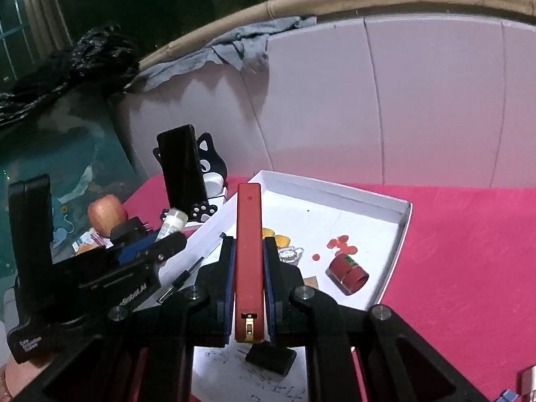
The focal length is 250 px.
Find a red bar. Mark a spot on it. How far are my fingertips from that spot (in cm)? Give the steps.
Where the fingertips would meet: at (250, 247), depth ≈ 12.9 cm
Red bar: at (249, 275), depth ≈ 9.6 cm
Forward = object depth - fingertip depth = 9.6 - 12.9 = -3.3 cm
Right of the fingertips ≈ 0.0 cm
Down from the fingertips ≈ 0.3 cm
Distance = √(forward² + right² + down²) = √((-3.3)² + 0.0² + 0.3²) = 3.3 cm
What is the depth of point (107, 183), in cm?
53.2
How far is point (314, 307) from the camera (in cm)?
6.8
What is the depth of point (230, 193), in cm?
46.8
